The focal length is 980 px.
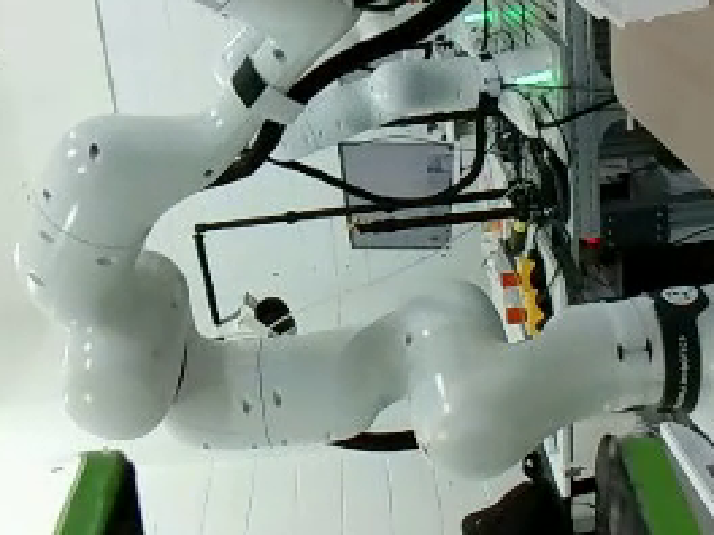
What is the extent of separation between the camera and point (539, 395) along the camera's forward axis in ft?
2.861

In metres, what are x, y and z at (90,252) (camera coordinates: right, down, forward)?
(-0.210, -0.011, 0.750)

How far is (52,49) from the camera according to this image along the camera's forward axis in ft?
14.005

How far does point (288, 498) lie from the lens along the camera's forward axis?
3.545 meters

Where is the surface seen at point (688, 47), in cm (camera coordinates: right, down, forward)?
(28.1, -18.4, 77.9)

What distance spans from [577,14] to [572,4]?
2.6cm

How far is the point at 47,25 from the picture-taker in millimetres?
4222

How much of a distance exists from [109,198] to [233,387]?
0.808 feet

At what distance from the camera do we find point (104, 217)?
73.8 cm

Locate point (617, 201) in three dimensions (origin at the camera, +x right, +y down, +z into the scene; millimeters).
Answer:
(594, -147, 2164)

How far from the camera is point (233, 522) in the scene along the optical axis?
3.414 m

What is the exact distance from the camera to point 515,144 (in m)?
2.417

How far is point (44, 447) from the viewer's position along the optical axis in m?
3.773

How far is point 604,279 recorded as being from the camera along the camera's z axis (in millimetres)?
2543
